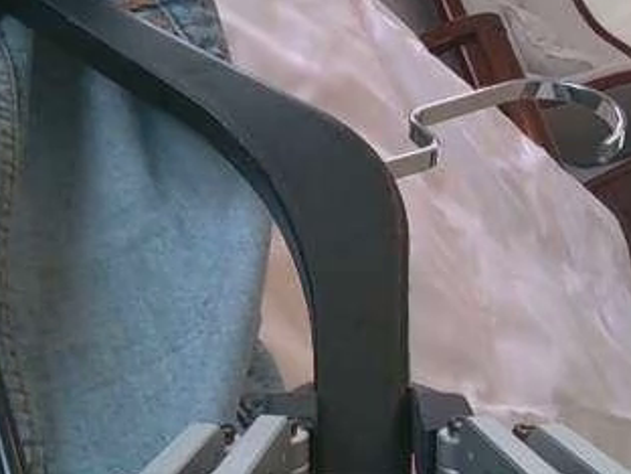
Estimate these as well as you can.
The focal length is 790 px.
what is distance of the spot at (x=356, y=296) to the camera
(Unit: inches) Round it. Spell it out.
nine inches
Checking: how far is the spot at (x=17, y=302) from the spot at (x=106, y=428)? (Unit: inches) Round it. Spell it out.
two inches
I need to know which of the spot at (x=47, y=84) and the spot at (x=488, y=53) is farther from the camera.
the spot at (x=488, y=53)
Determine the distance from the spot at (x=356, y=296) to the spot at (x=47, y=84). (Unit: inches) Round it. Spell it out.
seven inches
Which has the larger depth value, the spot at (x=17, y=302) or the spot at (x=381, y=302)?
the spot at (x=17, y=302)
